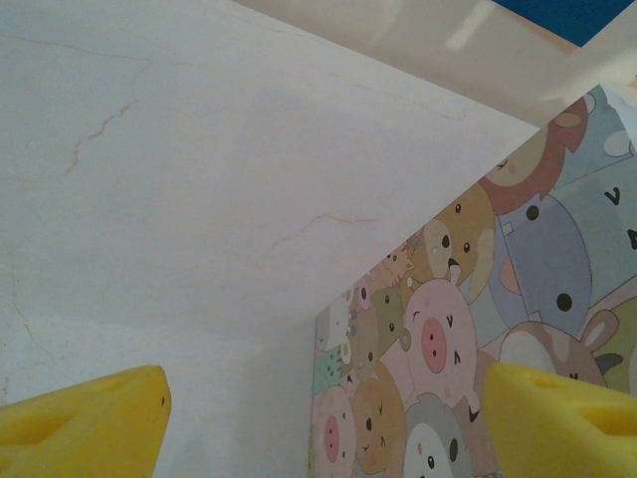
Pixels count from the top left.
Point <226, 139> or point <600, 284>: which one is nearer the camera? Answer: point <600, 284>
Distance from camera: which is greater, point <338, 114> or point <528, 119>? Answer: point <528, 119>
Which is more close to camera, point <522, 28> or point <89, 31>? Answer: point <89, 31>
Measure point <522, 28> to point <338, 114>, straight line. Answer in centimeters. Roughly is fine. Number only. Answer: 30
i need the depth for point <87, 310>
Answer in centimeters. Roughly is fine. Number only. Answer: 28
